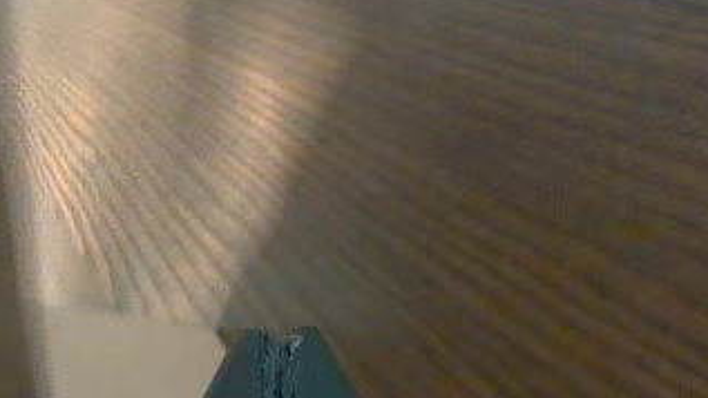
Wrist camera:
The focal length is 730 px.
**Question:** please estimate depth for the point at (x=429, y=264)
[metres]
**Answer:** Maybe 0.216m.

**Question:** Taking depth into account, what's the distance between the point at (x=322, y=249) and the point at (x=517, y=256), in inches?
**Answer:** approx 3.1in

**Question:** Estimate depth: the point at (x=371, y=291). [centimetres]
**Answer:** It's roughly 23.1cm from the lens.

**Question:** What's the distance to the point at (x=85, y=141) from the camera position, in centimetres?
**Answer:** About 45.6cm.

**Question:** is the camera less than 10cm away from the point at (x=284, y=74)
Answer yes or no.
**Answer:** No.

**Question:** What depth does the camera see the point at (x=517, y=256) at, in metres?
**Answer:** Close to 0.194m.

